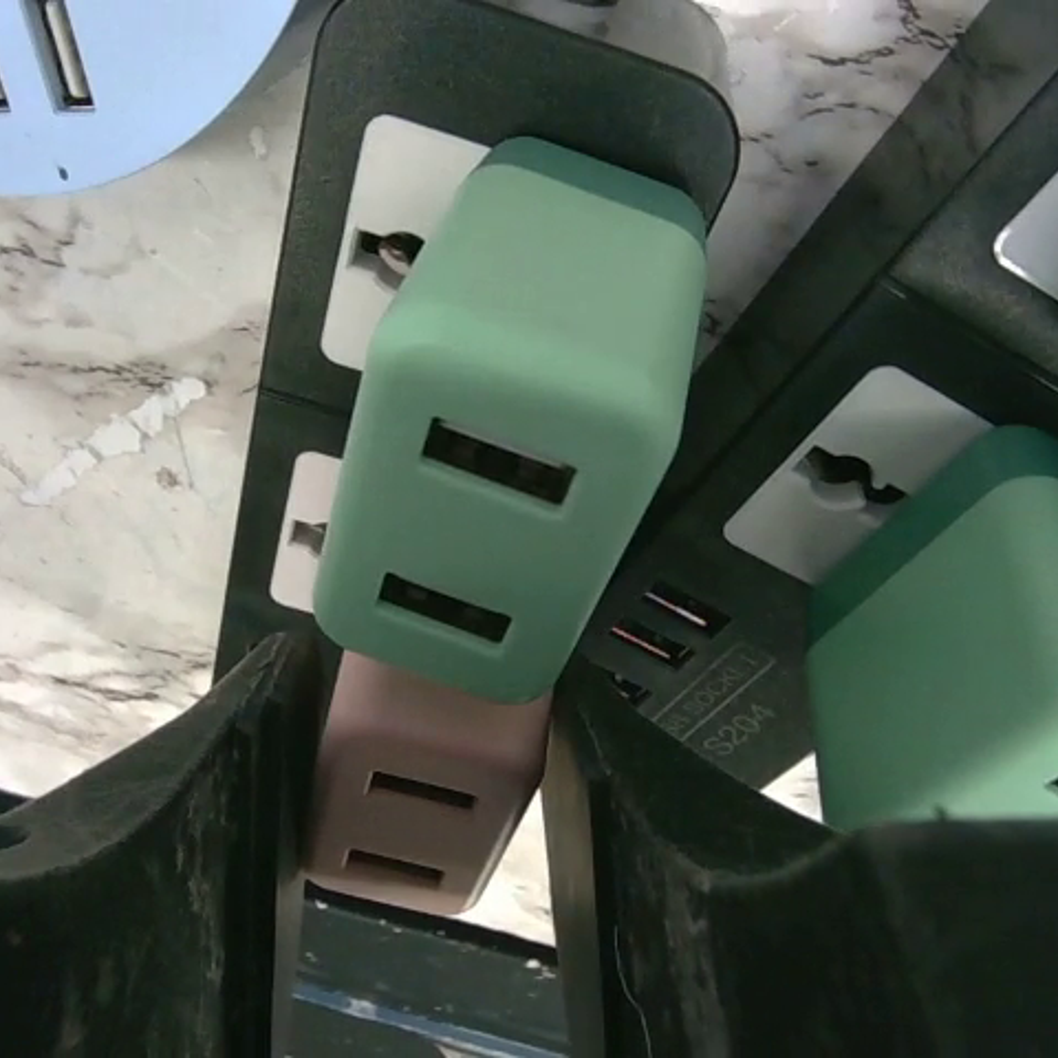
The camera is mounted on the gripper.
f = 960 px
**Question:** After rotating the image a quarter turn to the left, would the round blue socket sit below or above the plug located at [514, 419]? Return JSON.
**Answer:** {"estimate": "below"}

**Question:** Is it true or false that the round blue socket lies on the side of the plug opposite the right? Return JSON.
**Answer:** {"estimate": "true"}

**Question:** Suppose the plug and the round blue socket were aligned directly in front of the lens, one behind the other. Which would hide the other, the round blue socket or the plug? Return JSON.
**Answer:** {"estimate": "the plug"}

